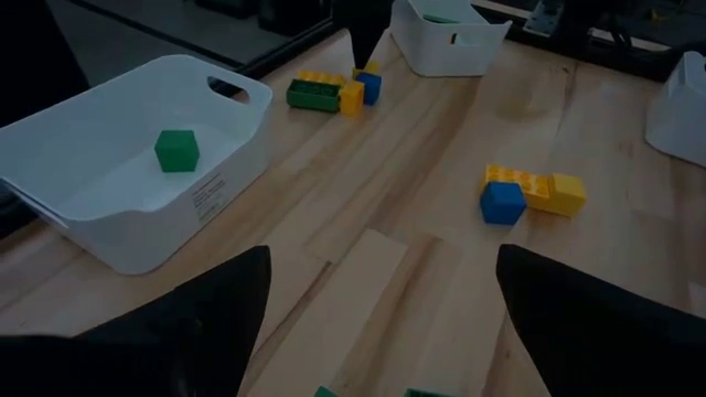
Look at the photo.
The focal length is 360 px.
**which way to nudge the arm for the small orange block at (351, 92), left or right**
The small orange block at (351, 92) lies to the gripper's left.

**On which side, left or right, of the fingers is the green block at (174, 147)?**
Compared with the jaws, the green block at (174, 147) is off to the left.

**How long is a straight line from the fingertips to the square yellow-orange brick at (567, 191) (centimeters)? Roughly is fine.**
From the fingertips, the distance to the square yellow-orange brick at (567, 191) comes to 31 cm.

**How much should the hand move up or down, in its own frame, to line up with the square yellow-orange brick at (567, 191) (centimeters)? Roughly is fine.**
In the tool frame, the vertical correction needed to align with the square yellow-orange brick at (567, 191) is 5 cm down.

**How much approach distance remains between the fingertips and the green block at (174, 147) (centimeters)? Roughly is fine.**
For the fingertips to be even with the green block at (174, 147), the arm must advance 24 cm.

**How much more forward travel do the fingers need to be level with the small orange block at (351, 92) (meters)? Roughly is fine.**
Ignoring sideways offset, the small orange block at (351, 92) is ahead of the fingertips along the gripper's axis by 0.36 m.

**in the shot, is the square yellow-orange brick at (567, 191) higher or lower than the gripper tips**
The square yellow-orange brick at (567, 191) is higher in the shot.

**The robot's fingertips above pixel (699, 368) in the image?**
Yes.

